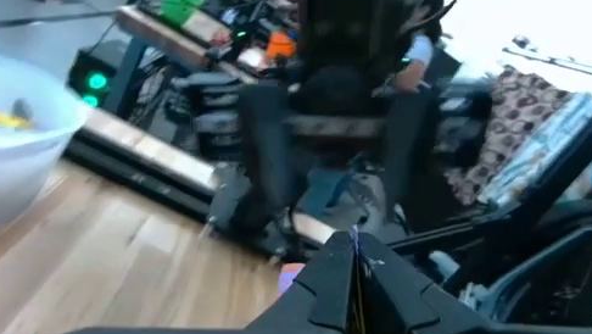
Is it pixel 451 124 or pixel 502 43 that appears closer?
pixel 451 124

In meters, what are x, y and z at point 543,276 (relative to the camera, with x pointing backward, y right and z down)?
(-1.340, 0.890, 0.391)

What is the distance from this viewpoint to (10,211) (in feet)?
1.311

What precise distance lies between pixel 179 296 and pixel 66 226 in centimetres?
14.5

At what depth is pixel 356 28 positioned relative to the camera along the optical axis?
0.741 ft

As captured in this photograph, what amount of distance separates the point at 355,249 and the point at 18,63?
48.3cm

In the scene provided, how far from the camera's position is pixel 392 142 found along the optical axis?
205mm

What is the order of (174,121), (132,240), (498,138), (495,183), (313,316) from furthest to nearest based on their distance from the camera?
(498,138) → (495,183) → (174,121) → (132,240) → (313,316)

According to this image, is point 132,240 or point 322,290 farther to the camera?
point 132,240

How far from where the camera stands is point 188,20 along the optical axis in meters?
1.731

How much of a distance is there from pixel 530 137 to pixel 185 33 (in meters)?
2.656

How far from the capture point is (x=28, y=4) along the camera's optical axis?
3.454 metres

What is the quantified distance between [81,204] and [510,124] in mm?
3382

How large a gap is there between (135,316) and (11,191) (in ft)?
0.539

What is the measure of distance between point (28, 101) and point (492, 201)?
2896 mm

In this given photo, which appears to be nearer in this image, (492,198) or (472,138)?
(472,138)

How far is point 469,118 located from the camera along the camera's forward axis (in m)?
0.232

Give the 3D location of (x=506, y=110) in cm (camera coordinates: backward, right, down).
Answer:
(-327.4, 179.6, -48.4)

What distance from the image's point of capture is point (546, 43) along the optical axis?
4588 millimetres

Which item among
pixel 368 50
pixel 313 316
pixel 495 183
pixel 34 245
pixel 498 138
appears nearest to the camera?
pixel 313 316

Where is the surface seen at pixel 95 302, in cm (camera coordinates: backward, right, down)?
(-37.8, -18.9, 12.9)

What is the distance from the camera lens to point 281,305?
0.065 m

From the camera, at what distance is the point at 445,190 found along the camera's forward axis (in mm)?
3343
